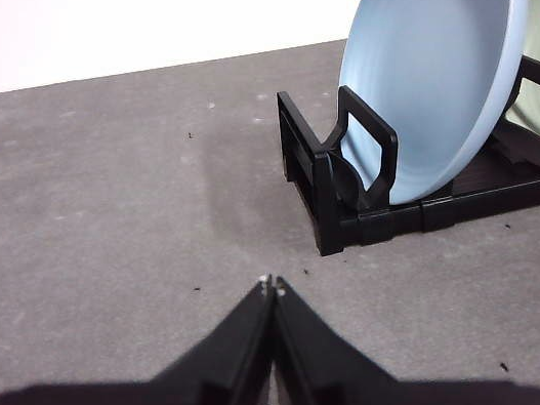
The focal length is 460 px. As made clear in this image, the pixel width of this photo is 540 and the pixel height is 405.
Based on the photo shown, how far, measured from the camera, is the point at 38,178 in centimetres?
45.0

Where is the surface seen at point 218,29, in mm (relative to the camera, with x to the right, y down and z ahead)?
(-77, -262, 704)

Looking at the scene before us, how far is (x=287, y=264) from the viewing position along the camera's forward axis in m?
0.313

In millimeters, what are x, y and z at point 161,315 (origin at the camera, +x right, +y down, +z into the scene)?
(-66, 69, 286)

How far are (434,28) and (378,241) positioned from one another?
0.511 feet

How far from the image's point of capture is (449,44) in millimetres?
312

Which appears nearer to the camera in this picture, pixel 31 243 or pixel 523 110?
pixel 31 243

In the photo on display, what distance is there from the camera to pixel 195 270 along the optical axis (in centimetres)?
31.6

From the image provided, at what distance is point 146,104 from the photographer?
23.33 inches

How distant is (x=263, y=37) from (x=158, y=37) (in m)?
0.159

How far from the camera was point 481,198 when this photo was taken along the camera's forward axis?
12.73 inches

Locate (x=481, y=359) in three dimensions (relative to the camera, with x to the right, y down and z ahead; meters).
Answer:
(0.106, 0.079, 0.236)

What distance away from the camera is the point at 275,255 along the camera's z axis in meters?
0.321

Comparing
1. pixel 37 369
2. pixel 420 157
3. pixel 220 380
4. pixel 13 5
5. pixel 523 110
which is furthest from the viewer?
pixel 13 5

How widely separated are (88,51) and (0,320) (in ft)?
1.642

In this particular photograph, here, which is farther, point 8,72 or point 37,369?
point 8,72

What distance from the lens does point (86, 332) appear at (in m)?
0.281

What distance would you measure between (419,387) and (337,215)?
0.252 metres

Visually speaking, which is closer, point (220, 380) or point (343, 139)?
point (220, 380)

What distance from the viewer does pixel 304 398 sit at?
7.9cm

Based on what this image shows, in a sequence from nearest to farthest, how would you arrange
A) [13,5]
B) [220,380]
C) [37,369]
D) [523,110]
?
[220,380] < [37,369] < [523,110] < [13,5]

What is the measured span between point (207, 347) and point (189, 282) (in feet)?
0.727
